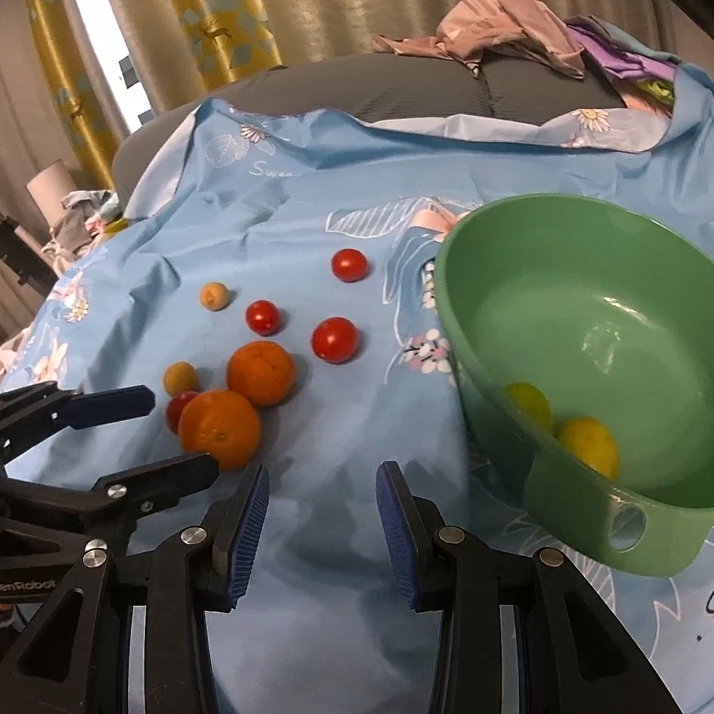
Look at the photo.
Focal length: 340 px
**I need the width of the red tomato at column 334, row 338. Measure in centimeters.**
2.8 cm

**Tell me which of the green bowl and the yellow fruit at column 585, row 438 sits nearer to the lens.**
the yellow fruit

